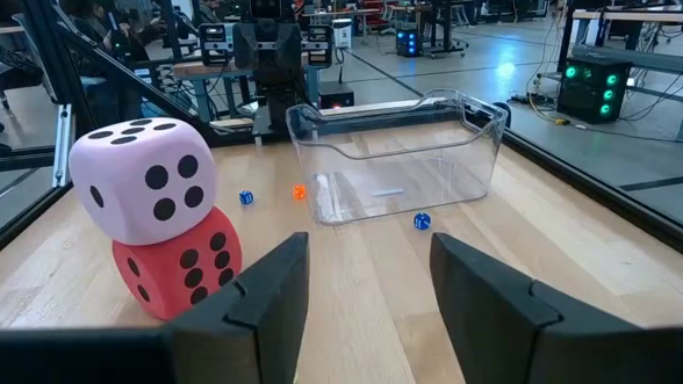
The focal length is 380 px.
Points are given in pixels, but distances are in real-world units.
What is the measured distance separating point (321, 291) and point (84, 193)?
20.8 centimetres

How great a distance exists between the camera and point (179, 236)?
0.968 ft

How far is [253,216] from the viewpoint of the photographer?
1.582ft

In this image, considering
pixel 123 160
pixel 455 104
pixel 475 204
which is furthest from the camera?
pixel 455 104

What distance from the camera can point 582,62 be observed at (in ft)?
10.207

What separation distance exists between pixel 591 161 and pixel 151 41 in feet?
9.079

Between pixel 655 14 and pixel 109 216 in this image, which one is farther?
pixel 655 14

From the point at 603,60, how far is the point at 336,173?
136.47 inches

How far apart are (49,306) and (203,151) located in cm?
22.6

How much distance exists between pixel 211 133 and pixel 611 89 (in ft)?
11.051

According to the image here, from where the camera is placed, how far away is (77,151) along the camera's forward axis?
0.879 ft

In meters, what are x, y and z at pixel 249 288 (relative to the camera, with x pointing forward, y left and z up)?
(0.071, 0.017, -0.018)

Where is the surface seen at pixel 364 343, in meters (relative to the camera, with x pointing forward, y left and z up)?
(0.295, -0.018, -0.118)

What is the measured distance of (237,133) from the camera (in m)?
0.715

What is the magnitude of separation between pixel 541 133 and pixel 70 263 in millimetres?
3191

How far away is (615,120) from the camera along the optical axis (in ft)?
10.191

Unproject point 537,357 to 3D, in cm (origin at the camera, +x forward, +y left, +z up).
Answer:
(6.0, -3.1, -2.6)

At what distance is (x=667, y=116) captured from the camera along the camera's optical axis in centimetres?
305.5

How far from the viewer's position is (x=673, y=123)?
9.614 ft

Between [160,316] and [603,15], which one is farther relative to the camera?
[603,15]

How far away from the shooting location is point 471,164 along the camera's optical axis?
1.519ft

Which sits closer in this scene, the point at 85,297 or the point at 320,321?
the point at 320,321

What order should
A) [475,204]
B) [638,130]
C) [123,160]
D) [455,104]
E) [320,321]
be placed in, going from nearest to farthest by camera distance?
1. [123,160]
2. [320,321]
3. [475,204]
4. [455,104]
5. [638,130]
